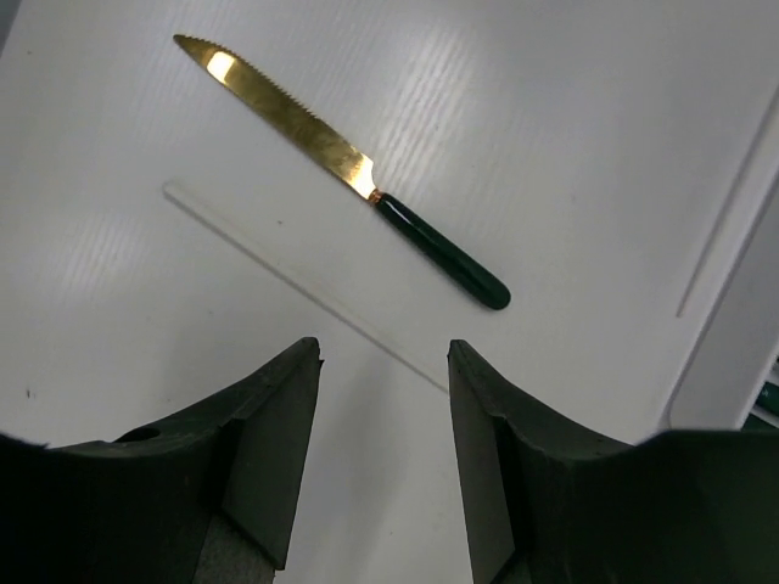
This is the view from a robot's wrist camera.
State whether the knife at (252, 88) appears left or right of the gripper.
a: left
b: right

a

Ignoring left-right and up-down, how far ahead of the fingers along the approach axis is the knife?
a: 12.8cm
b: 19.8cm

a

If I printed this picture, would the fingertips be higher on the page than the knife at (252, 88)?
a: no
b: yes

a

